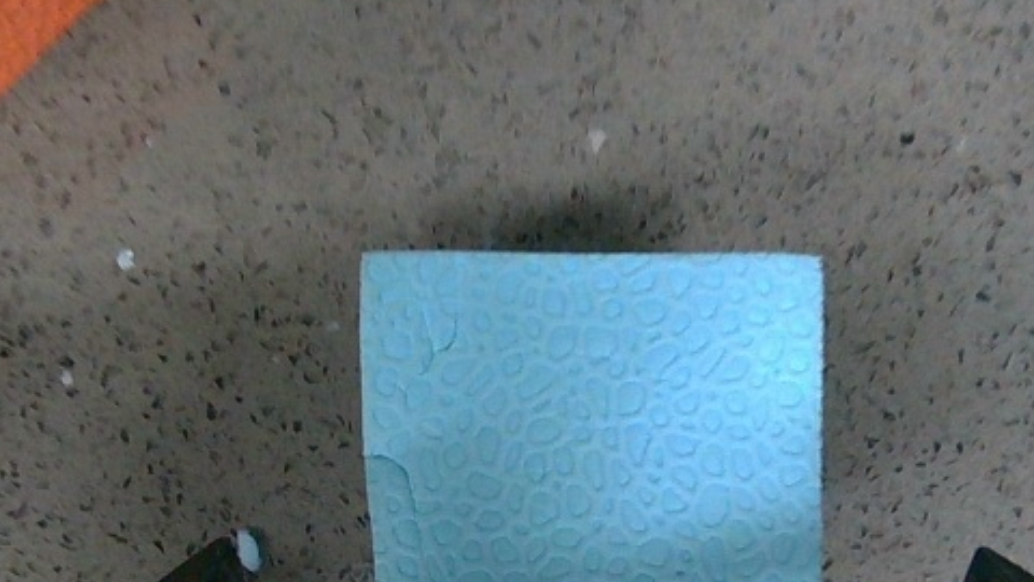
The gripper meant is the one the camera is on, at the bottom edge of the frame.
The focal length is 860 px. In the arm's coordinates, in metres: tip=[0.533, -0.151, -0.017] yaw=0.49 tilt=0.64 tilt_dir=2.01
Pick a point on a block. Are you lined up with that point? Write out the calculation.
Block: at (591, 427)
Where the gripper would land, going straight down: (596, 573)
Gap right in the image ≈ 0.000 m
Gap up in the image ≈ 0.018 m
Image right, in the arm's axes = (cos(yaw), sin(yaw)) = (cos(0.49), sin(0.49)) = (0.882, 0.471)
Image up, in the arm's axes = (-sin(yaw), cos(yaw)) = (-0.471, 0.882)
Move = gap right · image right + gap up · image up = 0.000 · (0.882, 0.471) + 0.018 · (-0.471, 0.882) = (-0.008, 0.016) m
Target = tip + move = (0.533, -0.151) + (-0.008, 0.016) = (0.525, -0.135) m
Length of the move = √((-0.008)² + 0.016²) = 0.018 m
Lined up (within 0.02 m)? 0.018 < 0.02, so yes
